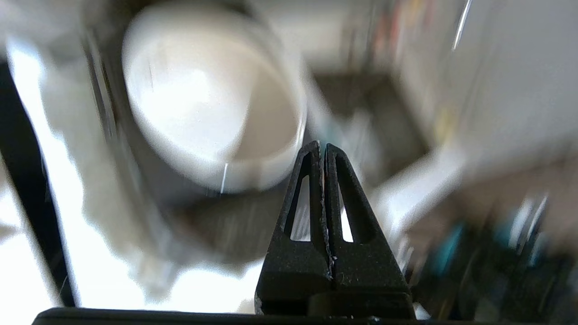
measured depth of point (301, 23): 733 millimeters.
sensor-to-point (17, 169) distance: 380 millimeters.
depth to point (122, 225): 415 millimeters.
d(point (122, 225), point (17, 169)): 147 millimeters.
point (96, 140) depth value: 437 millimeters.
